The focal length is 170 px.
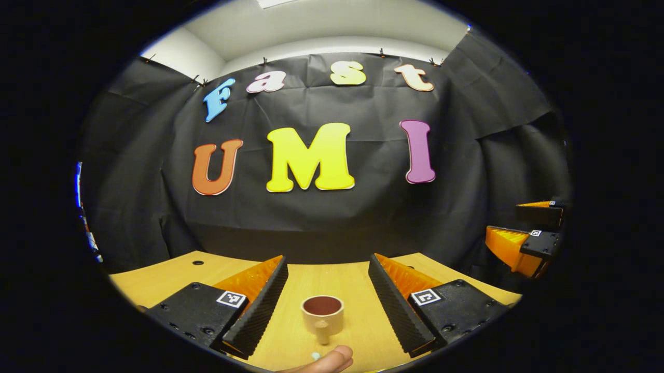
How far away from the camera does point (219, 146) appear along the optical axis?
2.100 ft

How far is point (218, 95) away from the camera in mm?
658

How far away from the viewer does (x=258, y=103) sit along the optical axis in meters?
0.655

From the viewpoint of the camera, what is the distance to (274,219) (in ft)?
1.982

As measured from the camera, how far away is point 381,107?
64.0 centimetres

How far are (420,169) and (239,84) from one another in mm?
1077

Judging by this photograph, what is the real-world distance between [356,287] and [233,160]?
0.721 metres

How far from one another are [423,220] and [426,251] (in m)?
0.176

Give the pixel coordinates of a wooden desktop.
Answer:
(155, 272)

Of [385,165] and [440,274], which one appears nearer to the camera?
[440,274]

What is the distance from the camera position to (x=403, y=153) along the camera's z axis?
0.600 meters

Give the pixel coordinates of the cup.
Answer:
(322, 313)

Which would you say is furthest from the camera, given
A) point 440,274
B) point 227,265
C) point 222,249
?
point 222,249

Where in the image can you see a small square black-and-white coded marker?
(231,298)

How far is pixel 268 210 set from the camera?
609 mm

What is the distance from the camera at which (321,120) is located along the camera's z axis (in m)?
0.633

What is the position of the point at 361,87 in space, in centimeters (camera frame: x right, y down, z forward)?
(16.2, -57.3, 65.2)

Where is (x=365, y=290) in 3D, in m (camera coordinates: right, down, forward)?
(0.108, 0.327, 0.390)

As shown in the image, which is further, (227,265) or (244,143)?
(244,143)

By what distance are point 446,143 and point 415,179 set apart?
0.987ft
